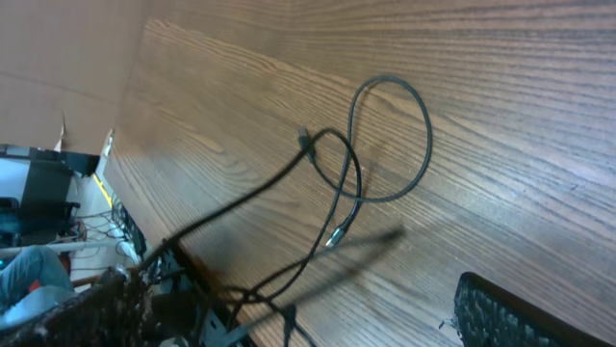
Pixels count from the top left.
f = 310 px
The fingertips would come level with the black plug after a forward move of 32.4 cm.
Laterally, the black plug lies away from the gripper tips by 0.6 cm left.
